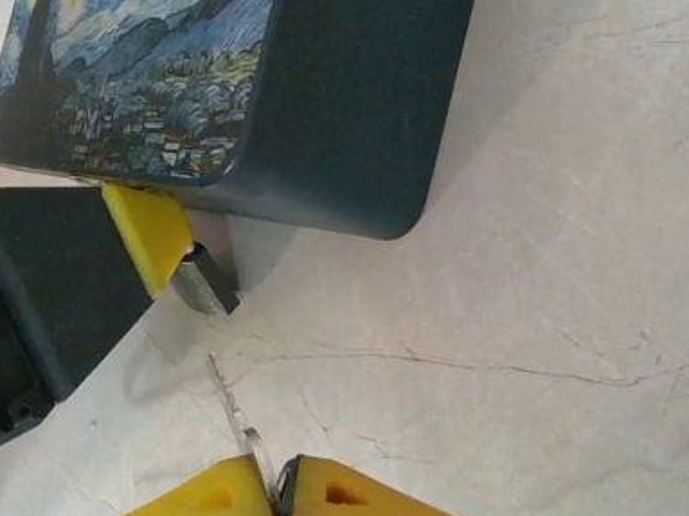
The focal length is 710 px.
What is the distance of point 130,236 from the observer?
0.660 feet

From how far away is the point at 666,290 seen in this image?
0.167 metres

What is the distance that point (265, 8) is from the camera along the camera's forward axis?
0.164 meters

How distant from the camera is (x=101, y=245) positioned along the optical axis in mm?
195

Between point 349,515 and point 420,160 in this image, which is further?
point 420,160

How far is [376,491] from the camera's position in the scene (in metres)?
0.081

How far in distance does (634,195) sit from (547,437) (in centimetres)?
6.2

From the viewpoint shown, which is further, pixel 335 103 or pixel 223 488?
pixel 335 103

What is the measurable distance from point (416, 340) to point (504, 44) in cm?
9.0

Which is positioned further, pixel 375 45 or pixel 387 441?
pixel 387 441

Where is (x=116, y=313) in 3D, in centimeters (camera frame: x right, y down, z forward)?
(-6.4, 1.6, 19.3)

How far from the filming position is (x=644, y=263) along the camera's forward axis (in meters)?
0.171

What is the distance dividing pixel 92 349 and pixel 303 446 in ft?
0.256

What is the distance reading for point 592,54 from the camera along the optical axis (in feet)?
0.622

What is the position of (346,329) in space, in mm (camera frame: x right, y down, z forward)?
(0, 23, 226)

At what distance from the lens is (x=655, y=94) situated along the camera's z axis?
17.7cm

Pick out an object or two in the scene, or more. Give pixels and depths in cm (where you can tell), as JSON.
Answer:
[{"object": "padlock", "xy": [209, 279], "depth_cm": 24.9}, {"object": "thin silvery key", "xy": [245, 425]}]

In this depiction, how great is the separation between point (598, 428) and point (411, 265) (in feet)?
0.227
